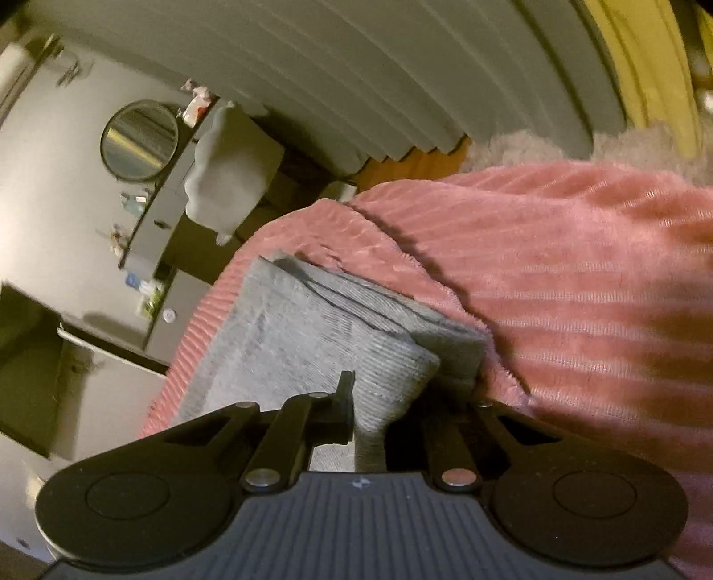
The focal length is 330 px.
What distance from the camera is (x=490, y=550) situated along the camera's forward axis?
0.123 feet

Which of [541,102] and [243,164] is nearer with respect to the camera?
[541,102]

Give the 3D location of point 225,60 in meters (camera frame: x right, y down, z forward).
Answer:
(-0.516, -0.923, 0.920)

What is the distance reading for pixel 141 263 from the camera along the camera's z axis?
1.218 meters

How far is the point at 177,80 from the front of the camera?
50.30 inches

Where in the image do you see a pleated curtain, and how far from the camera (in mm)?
(356, 66), 788 mm

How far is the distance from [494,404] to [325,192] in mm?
1688

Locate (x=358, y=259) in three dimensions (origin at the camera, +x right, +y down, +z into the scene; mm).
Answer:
(-3, -32, 236)

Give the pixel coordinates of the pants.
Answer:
(303,329)

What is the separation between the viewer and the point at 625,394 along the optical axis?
0.259 feet

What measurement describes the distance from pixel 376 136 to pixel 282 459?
1307 mm

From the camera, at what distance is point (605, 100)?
0.496m

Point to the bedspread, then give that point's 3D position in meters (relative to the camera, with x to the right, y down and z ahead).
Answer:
(579, 268), at (0.087, -0.015, 0.112)

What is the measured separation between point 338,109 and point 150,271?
104.6 cm

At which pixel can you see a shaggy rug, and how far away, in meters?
[526,147], 0.772 meters

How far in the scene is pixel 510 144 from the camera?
2.696 feet

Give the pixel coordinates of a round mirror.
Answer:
(139, 139)

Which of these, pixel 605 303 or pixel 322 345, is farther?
pixel 322 345

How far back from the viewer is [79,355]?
1425mm

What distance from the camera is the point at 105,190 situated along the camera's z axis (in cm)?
127.8

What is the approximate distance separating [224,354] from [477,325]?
0.730 ft

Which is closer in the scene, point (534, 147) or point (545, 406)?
point (545, 406)
